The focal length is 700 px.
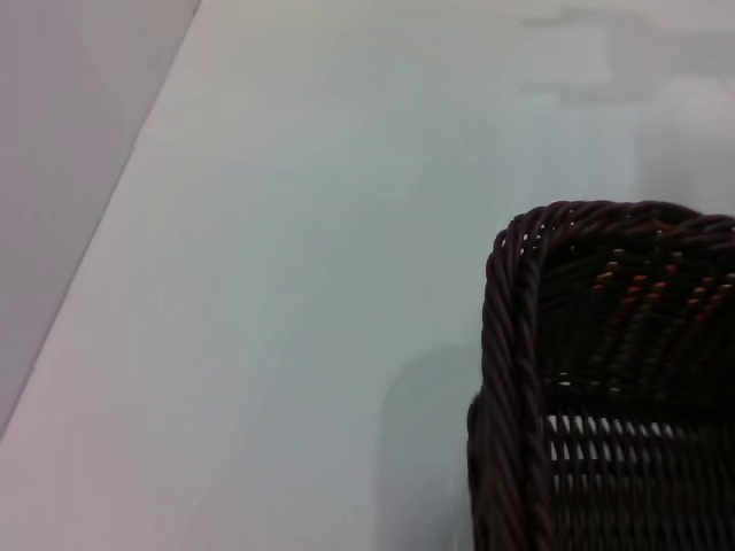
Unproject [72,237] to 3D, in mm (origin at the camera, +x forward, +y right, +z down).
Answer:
(485, -197, -29)

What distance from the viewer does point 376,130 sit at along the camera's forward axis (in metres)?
0.516

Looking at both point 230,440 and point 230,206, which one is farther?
point 230,206

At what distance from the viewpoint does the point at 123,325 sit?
45.2 centimetres

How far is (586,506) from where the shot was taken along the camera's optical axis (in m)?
0.337

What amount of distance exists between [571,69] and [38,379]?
425 mm

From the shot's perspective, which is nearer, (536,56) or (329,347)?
(329,347)

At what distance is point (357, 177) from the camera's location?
0.492 meters

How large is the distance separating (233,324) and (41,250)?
0.446ft

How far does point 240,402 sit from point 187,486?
0.053m

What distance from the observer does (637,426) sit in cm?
36.0

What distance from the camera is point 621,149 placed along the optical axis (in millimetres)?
473

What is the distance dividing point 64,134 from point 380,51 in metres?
0.250

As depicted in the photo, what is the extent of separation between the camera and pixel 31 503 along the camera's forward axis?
391 mm

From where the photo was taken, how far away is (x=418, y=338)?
41.8 cm

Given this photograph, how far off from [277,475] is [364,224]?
0.175 metres

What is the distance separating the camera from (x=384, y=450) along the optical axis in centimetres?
38.0

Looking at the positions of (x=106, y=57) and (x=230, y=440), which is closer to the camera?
(x=230, y=440)

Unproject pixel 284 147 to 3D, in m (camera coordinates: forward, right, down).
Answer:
(0.523, -0.056, -0.098)

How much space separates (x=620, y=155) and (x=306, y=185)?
0.214 metres

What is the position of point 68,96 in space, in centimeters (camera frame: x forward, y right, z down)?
(47.9, -19.7, -12.3)
